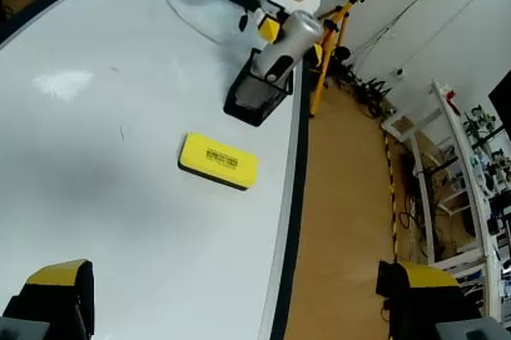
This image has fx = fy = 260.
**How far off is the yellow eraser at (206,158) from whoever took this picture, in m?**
Somewhere near 0.351 m.

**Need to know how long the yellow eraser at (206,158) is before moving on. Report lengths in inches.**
I'd say 4.2 in.

